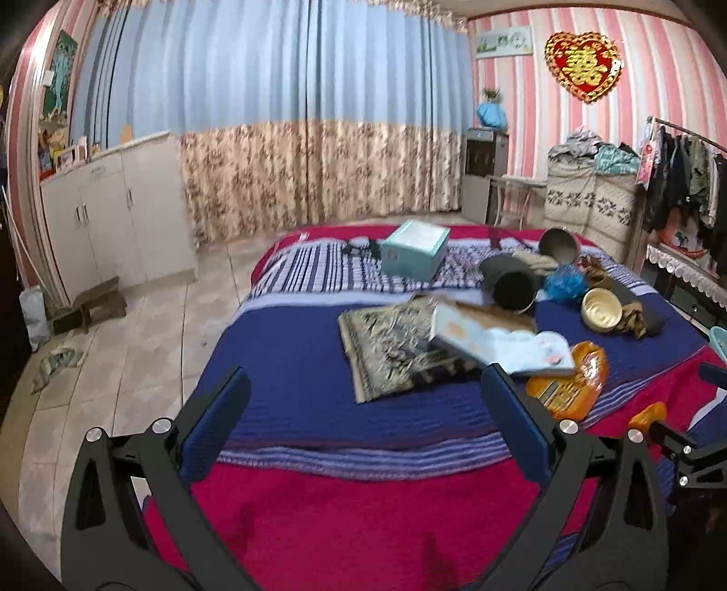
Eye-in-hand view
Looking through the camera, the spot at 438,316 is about 223 mm away.
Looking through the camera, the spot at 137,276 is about 1307 mm away.
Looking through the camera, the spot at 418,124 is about 2414 mm away.
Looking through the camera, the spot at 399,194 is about 2702 mm away.
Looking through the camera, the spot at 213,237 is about 2009 mm away.
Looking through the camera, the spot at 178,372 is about 862 mm away.
